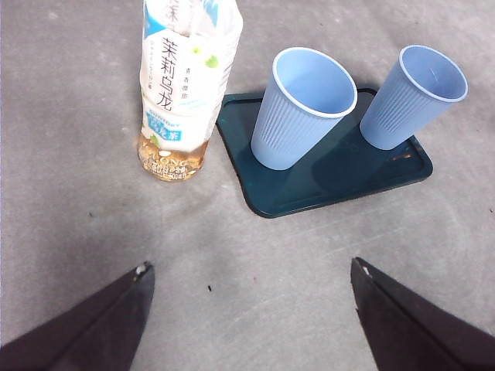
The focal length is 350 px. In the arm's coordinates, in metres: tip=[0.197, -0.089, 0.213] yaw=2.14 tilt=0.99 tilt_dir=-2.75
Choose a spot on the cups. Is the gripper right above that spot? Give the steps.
Cups: pixel (302, 107)
Going straight down, the gripper lands at: (193, 361)
Offset right in the picture: about 0.060 m
Offset up in the picture: about 0.176 m
Picture right, in the arm's axes = (cos(yaw), sin(yaw)) = (cos(2.14), sin(2.14)) = (-0.539, 0.842)
Picture up, in the arm's axes = (-sin(yaw), cos(yaw)) = (-0.842, -0.539)
Move = offset right * picture right + offset up * picture up = 0.060 * (-0.539, 0.842) + 0.176 * (-0.842, -0.539) = (-0.181, -0.044) m
Goal = tip + move = (0.197, -0.089) + (-0.181, -0.044) = (0.016, -0.133) m
Distance to move = sqrt((-0.181)^2 + (-0.044)^2) = 0.186 m
Lined up (within 0.02 m)? 0.186 >= 0.02, so no
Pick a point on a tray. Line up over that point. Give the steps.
Tray: pixel (332, 178)
Going straight down, the gripper lands at: (193, 361)
Offset right in the picture: about 0.141 m
Offset up in the picture: about 0.194 m
Picture right, in the arm's axes = (cos(yaw), sin(yaw)) = (cos(2.14), sin(2.14)) = (-0.539, 0.842)
Picture up, in the arm's axes = (-sin(yaw), cos(yaw)) = (-0.842, -0.539)
Move = offset right * picture right + offset up * picture up = 0.141 * (-0.539, 0.842) + 0.194 * (-0.842, -0.539) = (-0.239, 0.014) m
Goal = tip + move = (0.197, -0.089) + (-0.239, 0.014) = (-0.042, -0.075) m
Distance to move = sqrt((-0.239)^2 + 0.014^2) = 0.239 m
Lined up already (within 0.02 m)? 0.239 >= 0.02, so no
